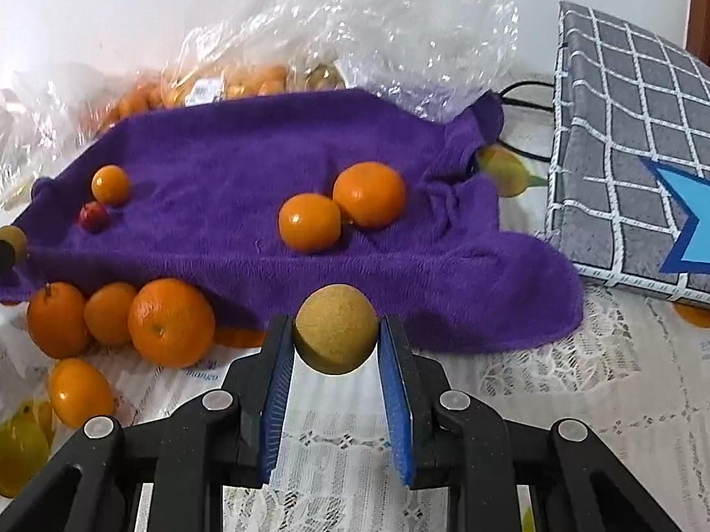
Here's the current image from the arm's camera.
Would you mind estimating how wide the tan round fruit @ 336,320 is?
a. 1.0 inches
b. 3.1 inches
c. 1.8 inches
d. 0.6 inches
a
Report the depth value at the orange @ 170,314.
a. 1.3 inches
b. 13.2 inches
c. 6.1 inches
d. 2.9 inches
c
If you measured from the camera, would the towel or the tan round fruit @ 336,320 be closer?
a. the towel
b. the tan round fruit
b
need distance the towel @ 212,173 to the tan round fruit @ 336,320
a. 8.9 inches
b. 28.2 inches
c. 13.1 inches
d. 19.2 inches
a
